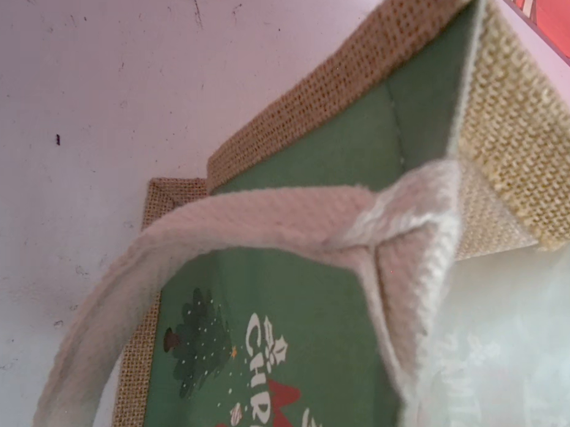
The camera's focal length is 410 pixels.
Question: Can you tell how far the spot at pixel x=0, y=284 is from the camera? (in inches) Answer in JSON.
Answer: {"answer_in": 9.1}

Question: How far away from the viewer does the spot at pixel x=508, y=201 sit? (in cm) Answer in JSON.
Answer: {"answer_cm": 11.2}

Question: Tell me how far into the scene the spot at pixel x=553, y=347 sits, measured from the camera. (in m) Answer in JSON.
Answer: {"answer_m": 0.193}

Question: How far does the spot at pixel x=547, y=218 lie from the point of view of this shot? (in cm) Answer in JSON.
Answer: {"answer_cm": 11.7}

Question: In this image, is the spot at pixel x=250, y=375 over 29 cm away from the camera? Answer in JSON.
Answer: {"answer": false}

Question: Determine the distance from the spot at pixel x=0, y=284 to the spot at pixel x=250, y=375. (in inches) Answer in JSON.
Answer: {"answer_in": 6.2}

